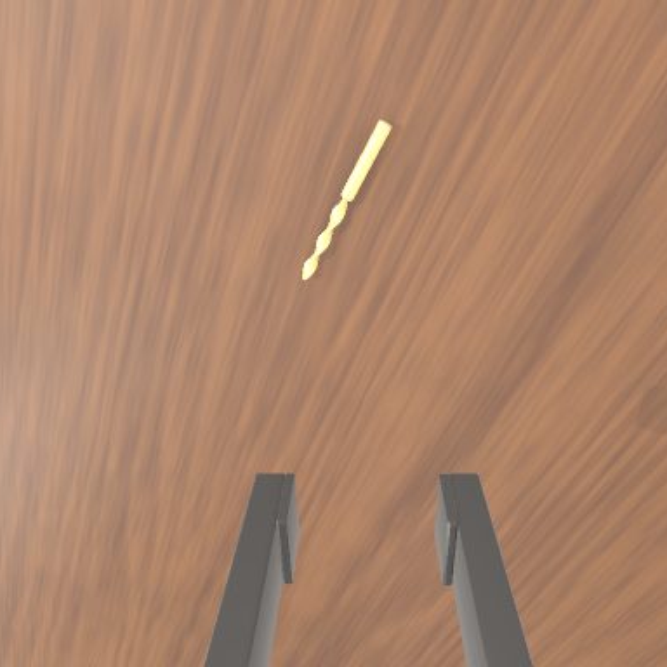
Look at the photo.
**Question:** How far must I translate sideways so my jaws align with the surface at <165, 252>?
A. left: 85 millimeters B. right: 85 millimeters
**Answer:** A

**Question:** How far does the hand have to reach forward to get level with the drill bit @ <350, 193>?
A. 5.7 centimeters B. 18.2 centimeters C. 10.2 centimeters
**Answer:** C

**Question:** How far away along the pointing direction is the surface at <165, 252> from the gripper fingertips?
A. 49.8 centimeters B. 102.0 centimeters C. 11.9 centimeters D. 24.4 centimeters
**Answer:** C

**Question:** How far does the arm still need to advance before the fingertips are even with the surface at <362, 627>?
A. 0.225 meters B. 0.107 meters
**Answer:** B

